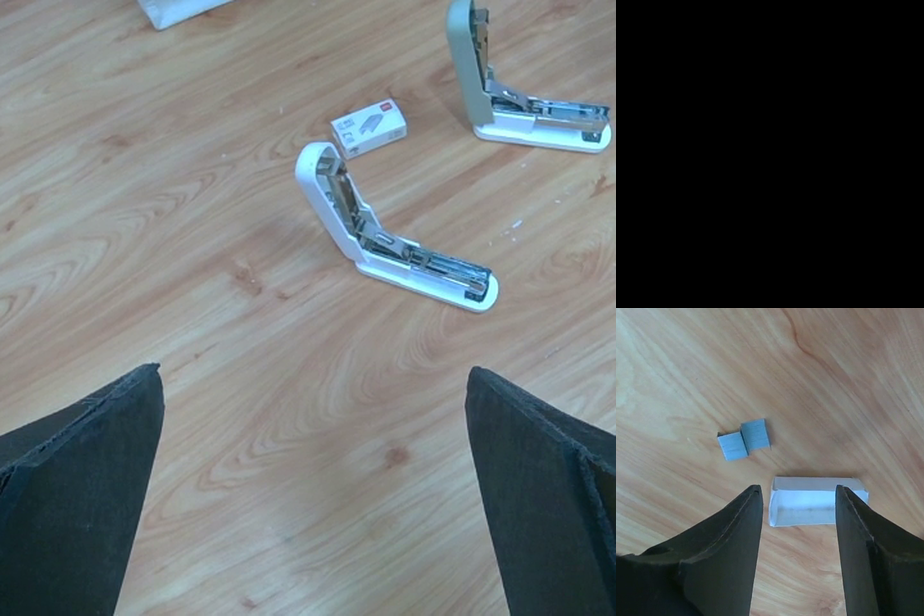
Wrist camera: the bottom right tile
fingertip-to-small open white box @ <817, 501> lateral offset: 0.7 in right
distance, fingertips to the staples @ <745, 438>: 1.5 in
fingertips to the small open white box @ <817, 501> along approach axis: 0.6 in
